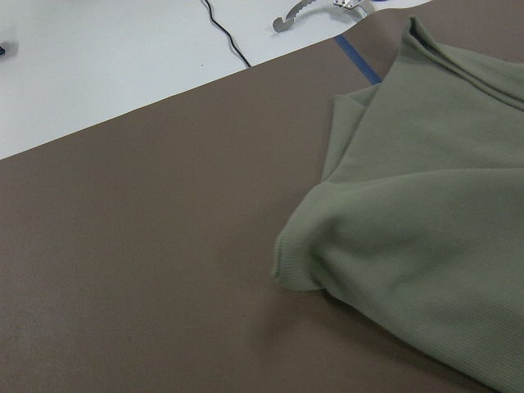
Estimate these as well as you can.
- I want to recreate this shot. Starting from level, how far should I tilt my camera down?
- 57°
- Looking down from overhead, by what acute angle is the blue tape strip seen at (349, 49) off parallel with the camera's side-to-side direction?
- 68°
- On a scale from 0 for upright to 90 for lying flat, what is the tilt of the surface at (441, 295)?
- 89°
